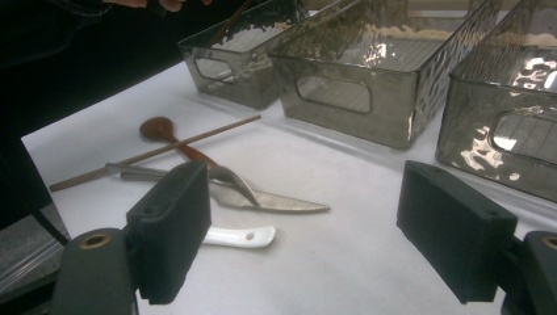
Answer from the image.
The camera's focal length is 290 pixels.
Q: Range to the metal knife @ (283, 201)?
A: Depth: 23.7 centimetres.
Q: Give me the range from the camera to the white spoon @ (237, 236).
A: It's roughly 21.6 centimetres from the lens.
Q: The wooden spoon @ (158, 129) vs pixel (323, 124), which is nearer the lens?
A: Pixel (323, 124) is closer to the camera.
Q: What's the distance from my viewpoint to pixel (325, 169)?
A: The camera is 26.0 centimetres from pixel (325, 169).
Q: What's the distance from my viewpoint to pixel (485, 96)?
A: 17.8 centimetres.
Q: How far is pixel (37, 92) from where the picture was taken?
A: Looks like 101.1 centimetres.
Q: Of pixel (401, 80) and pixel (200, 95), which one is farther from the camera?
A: Pixel (200, 95) lies farther out.
